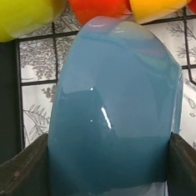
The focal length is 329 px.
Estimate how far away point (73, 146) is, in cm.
12.4
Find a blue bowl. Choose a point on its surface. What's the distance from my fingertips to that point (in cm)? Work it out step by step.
Where the fingertips would meet: at (110, 141), depth ≈ 14.9 cm
Blue bowl: at (113, 121), depth ≈ 12.5 cm
Forward = object depth − fingertip depth = 12.5 − 14.9 = -2.4 cm
Right of the fingertips ≈ 0.1 cm
Down from the fingertips ≈ -1.1 cm
Straight-line distance = √(forward² + right² + down²) = √((-2.4)² + 0.1² + (-1.1)²) = 2.6 cm
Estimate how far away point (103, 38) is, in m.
0.14
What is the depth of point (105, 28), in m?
0.15
